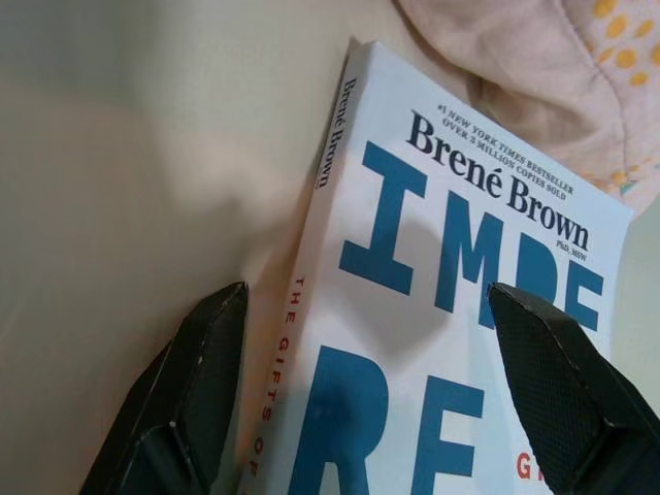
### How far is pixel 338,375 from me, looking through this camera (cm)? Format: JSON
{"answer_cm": 10.5}

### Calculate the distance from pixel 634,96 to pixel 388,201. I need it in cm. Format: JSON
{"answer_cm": 12.7}

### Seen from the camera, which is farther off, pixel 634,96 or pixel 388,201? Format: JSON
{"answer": "pixel 634,96"}

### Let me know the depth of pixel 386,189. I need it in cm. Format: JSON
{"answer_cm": 12.4}

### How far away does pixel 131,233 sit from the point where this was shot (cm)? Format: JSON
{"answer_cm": 9.6}

